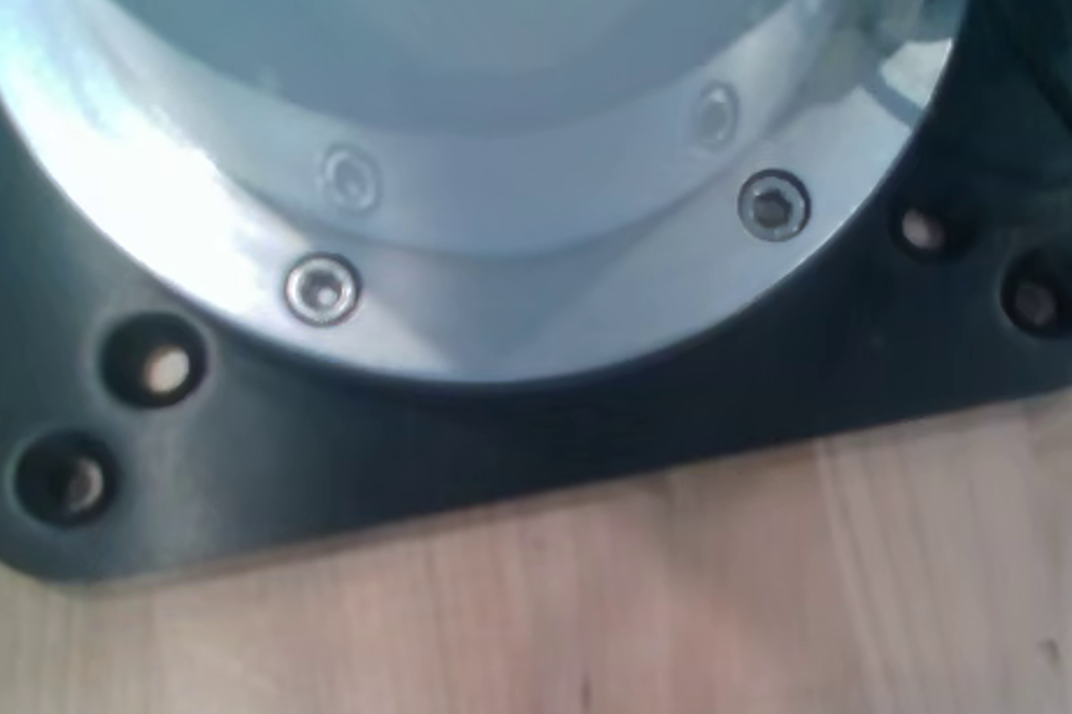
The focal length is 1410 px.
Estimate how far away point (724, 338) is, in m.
0.182
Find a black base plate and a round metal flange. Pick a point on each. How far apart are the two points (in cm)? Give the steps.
Black base plate: pixel (282, 450), depth ≈ 17.6 cm
Round metal flange: pixel (598, 275), depth ≈ 16.8 cm
Difference in the image plane ≈ 4.5 cm
Depth difference = 17.6 − 16.8 = 0.8 cm
Distance = √(difference in the image plane² + depth difference²) = √(4.5² + 0.8²) = 4.6 cm
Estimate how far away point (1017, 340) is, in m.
0.185
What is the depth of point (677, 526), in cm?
18.3
